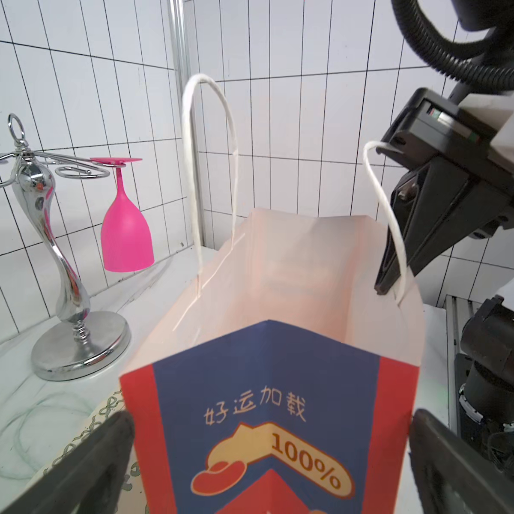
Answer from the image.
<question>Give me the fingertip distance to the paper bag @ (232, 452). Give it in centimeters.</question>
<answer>Something like 1.6 centimeters.</answer>
